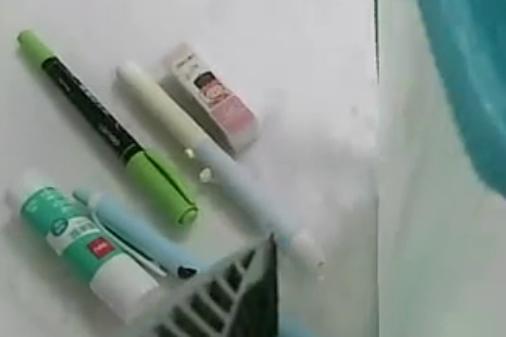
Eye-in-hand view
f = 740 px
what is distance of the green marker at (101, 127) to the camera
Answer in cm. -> It's about 31.2 centimeters away.
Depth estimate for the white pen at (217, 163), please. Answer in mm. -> About 304 millimeters from the camera.
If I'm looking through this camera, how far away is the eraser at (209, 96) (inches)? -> Roughly 12.3 inches.
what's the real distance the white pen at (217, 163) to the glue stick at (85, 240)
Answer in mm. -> That's roughly 59 millimeters.
